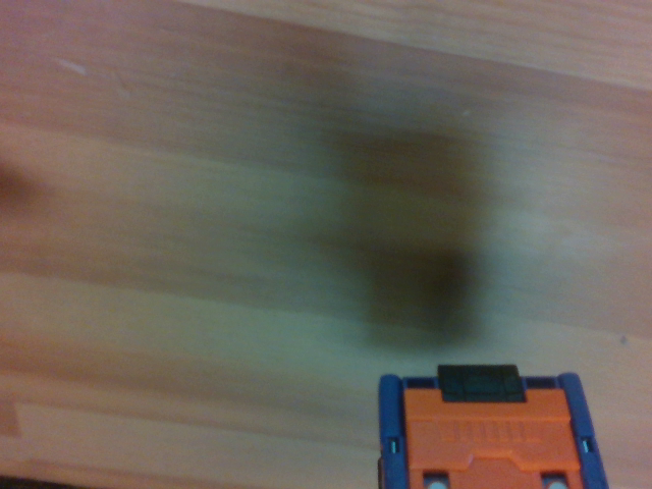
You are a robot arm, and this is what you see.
1. So which is further, the point at (x=25, y=345) or the point at (x=323, y=200)? Answer in a sentence.
Between the point at (x=25, y=345) and the point at (x=323, y=200), the more distant from the lens is the point at (x=25, y=345).
2. Find the distance between the point at (x=4, y=425) and the camera. Answer in a sentence.
The distance from the camera to the point at (x=4, y=425) is 27.1 centimeters.
3. What's the depth of the point at (x=276, y=184) in this frame? Answer in a sentence.
From the viewpoint of this photo, the point at (x=276, y=184) is 19.1 centimeters away.
4. Estimate the true distance between the point at (x=276, y=184) and the point at (x=55, y=438). Answer in a sentence.
The segment joining the point at (x=276, y=184) and the point at (x=55, y=438) has a length of 17.1 centimeters.
5. The point at (x=323, y=200) and the point at (x=611, y=379): distance? Answer in a sentence.
The estimated distance from the point at (x=611, y=379) to the point at (x=323, y=200) is 14.1 centimeters.
